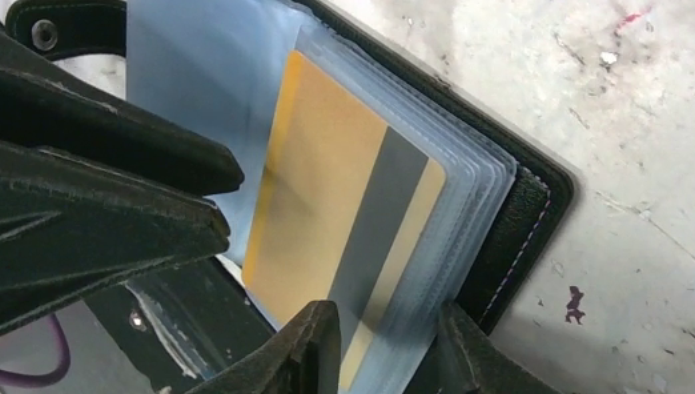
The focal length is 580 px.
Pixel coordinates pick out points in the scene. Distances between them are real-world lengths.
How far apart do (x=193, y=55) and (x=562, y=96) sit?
0.369ft

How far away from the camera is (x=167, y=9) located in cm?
18.1

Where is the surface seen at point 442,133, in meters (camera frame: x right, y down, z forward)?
(0.021, -0.014, 0.126)

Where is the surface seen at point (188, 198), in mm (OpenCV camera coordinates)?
(-37, 1, 141)

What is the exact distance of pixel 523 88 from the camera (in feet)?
0.39

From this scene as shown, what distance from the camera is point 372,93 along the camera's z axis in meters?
0.14

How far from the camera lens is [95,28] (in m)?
0.21

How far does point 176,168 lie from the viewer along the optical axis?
0.16 meters

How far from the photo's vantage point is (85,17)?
0.21 m

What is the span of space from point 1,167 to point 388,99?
0.267 feet

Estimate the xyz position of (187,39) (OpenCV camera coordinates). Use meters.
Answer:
(-0.047, -0.046, 0.179)

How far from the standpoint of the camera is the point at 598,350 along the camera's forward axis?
12.1cm

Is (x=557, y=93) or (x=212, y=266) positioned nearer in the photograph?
(x=557, y=93)

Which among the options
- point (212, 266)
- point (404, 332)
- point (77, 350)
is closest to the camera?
point (404, 332)

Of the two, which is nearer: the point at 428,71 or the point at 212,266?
the point at 428,71

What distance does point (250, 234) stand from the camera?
18.2 centimetres

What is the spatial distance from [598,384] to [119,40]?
192mm

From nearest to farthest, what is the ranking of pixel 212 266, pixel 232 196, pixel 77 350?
pixel 232 196, pixel 212 266, pixel 77 350

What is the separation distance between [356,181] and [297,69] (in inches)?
1.26

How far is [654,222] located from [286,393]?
75mm

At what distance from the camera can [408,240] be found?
0.14 m

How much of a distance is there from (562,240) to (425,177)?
33 mm
